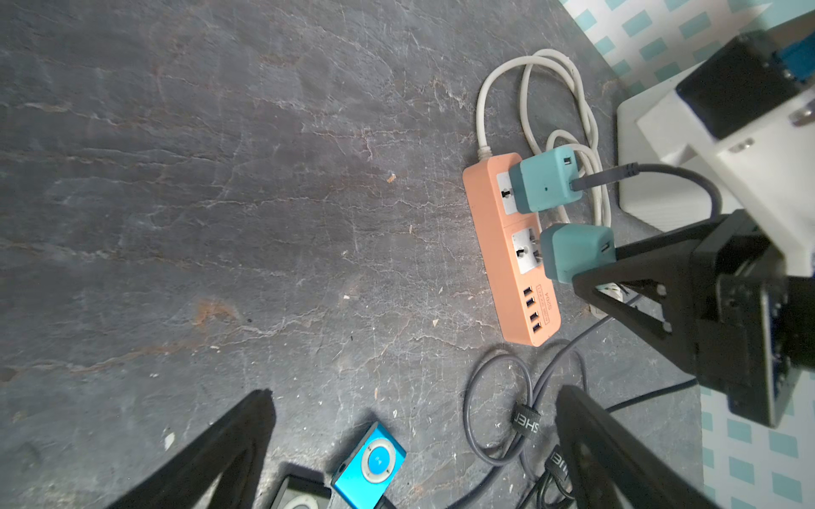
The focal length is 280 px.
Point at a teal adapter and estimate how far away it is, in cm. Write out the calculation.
Location: (541, 177)
Opposite edges: (539, 154), (553, 207)
Size in the image = sqrt((553 - 539)^2 + (207 - 154)^2) = 55 px
Real size ≈ 4.0 cm
Depth = focal length * real size / size in the image = 280 * 4.0 / 55 = 20.4 cm
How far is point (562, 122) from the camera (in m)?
0.359
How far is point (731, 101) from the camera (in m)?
0.119
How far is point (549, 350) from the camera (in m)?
0.302
